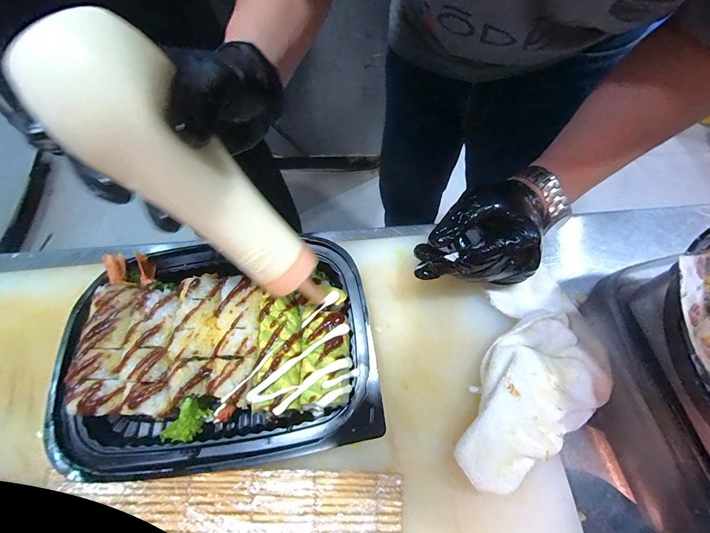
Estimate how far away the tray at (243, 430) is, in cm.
25.7
